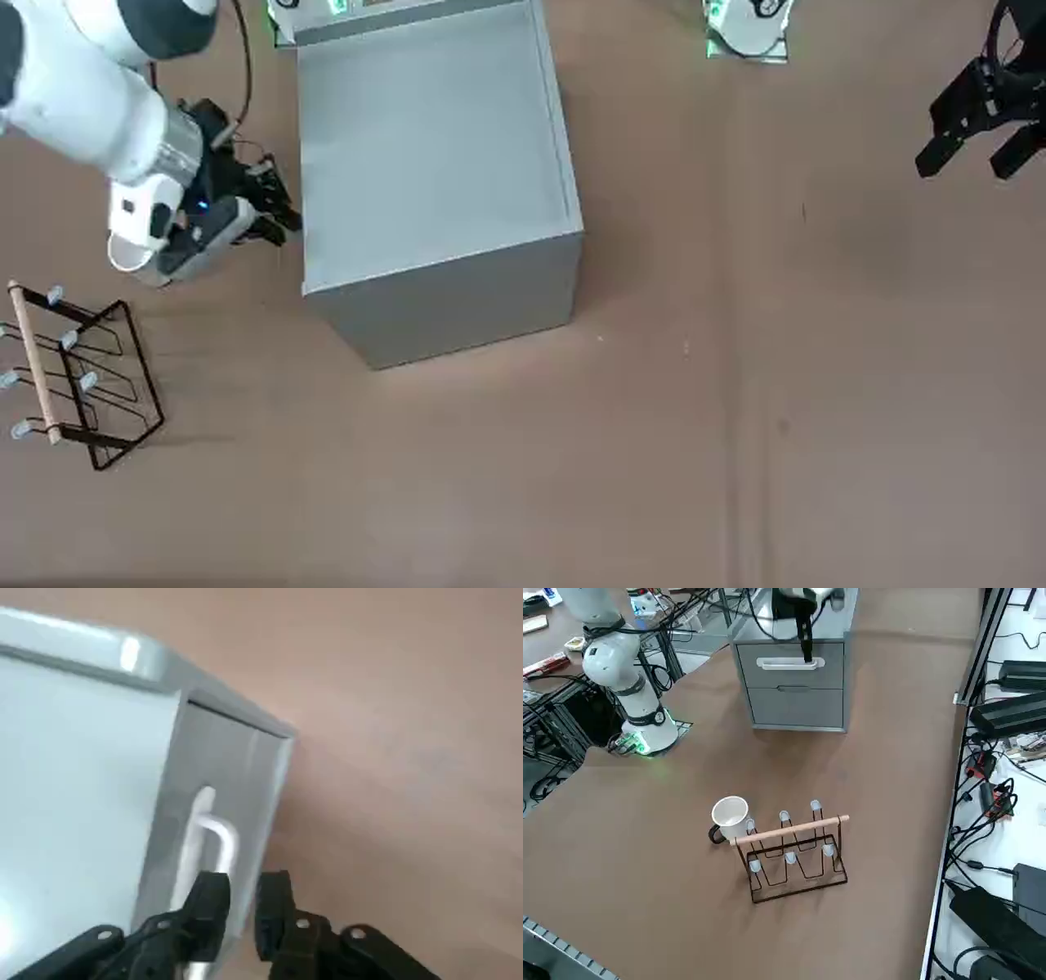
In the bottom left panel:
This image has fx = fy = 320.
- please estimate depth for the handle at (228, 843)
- About 21.6cm.
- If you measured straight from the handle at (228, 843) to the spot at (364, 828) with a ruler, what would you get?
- About 28.0cm.
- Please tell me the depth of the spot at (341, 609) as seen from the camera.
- About 42.5cm.
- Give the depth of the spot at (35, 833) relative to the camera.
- About 18.3cm.
